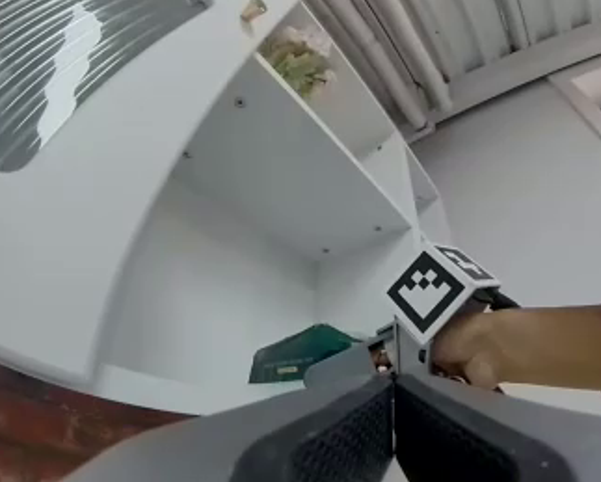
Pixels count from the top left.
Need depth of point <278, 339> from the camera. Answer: It's about 487mm away.
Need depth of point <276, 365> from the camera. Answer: It's about 334mm away.
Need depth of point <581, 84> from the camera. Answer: It's about 941mm away.
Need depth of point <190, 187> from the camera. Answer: It's about 457mm away.
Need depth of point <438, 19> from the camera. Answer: It's about 1156mm away.
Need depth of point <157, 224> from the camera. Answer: It's about 398mm away.
